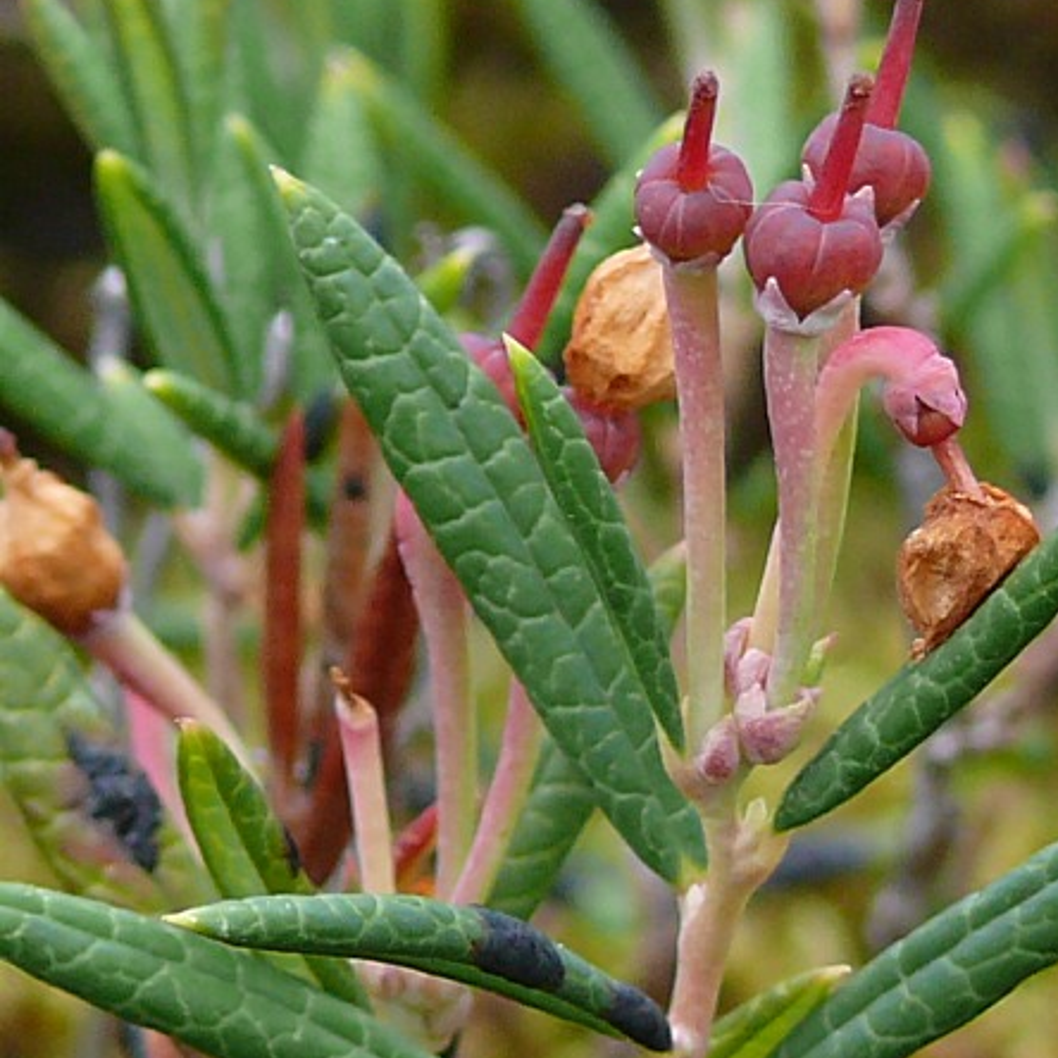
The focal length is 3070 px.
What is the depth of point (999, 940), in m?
0.12
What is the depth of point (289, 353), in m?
0.15
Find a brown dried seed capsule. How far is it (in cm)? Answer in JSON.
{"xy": [959, 558], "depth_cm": 11.4}
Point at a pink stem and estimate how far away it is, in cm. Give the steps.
Location: (701, 484)
Edges: (687, 265), (696, 751)
Size in the image = √((696 − 687)² + (751 − 265)²) = 486 px
Real size ≈ 1.8 cm
Distance = focal length × real size ÷ size in the image = 3070 × 1.8 ÷ 486 = 11.4 cm
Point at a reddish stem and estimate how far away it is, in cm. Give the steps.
Location: (282, 606)
Edges: (282, 811), (296, 411)
Size in the image = √((296 − 282)² + (811 − 411)²) = 400 px
Real size ≈ 1.8 cm
Distance = focal length × real size ÷ size in the image = 3070 × 1.8 ÷ 400 = 13.8 cm
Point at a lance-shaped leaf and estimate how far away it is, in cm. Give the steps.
Location: (496, 523)
Edges: (291, 179), (687, 866)
Size in the image = √((687 − 291)² + (866 − 179)²) = 793 px
Real size ≈ 3.0 cm
Distance = focal length × real size ÷ size in the image = 3070 × 3.0 ÷ 793 = 11.6 cm
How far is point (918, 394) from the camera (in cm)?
10.9
